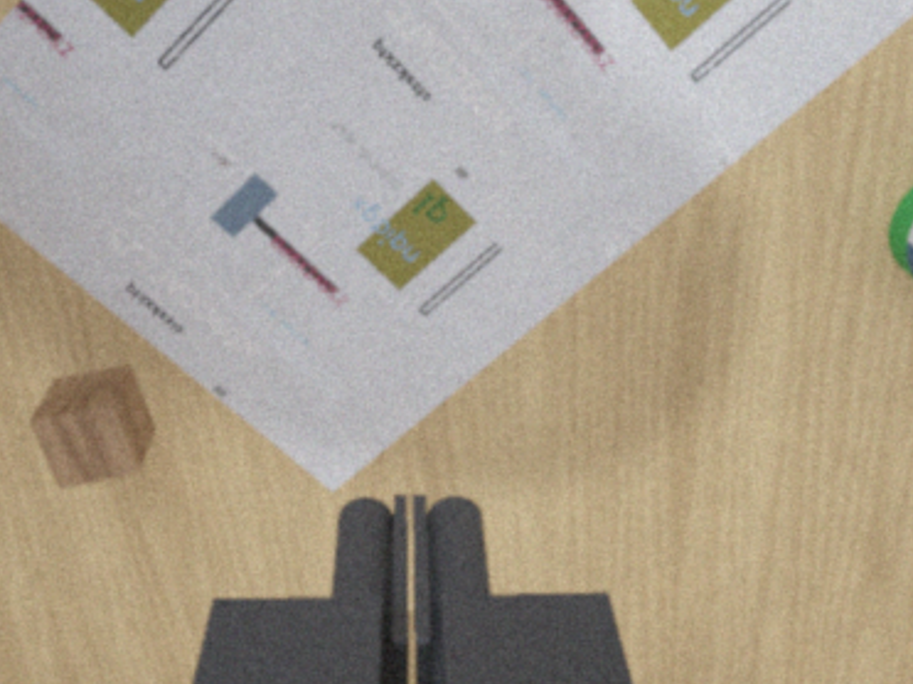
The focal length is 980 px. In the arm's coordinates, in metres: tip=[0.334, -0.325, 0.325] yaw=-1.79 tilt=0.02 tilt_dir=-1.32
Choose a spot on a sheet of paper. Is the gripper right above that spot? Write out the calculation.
Sheet of paper: at (407, 92)
Going straight down, the gripper lands at: (389, 99)
Offset right in the image: about 0.006 m
Offset up in the image: about 0.002 m
Image right, in the arm's axes = (cos(yaw), sin(yaw)) = (cos(-1.79), sin(-1.79)) = (-0.217, -0.976)
Image up, in the arm's axes = (-sin(yaw), cos(yaw)) = (0.976, -0.217)
Move = offset right * image right + offset up * image up = 0.006 * (-0.217, -0.976) + 0.002 * (0.976, -0.217) = (0.001, -0.006) m
Target = tip + move = (0.334, -0.325) + (0.001, -0.006) = (0.335, -0.331) m
Distance to move = sqrt(0.001^2 + (-0.006)^2) = 0.006 m
Lined up (within 0.02 m)? 0.006 < 0.02, so yes
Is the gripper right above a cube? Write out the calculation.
Cube: at (94, 426)
Going straight down, the gripper lands at: (389, 99)
Offset right in the image: about -0.111 m
Offset up in the image: about -0.111 m
Image right, in the arm's axes = (cos(yaw), sin(yaw)) = (cos(-1.79), sin(-1.79)) = (-0.217, -0.976)
Image up, in the arm's axes = (-sin(yaw), cos(yaw)) = (0.976, -0.217)
Move = offset right * image right + offset up * image up = -0.111 * (-0.217, -0.976) + (-0.111) * (0.976, -0.217) = (-0.084, 0.132) m
Target = tip + move = (0.334, -0.325) + (-0.084, 0.132) = (0.250, -0.193) m
Distance to move = sqrt((-0.084)^2 + 0.132^2) = 0.156 m
Lined up (within 0.02 m)? 0.156 >= 0.02, so no
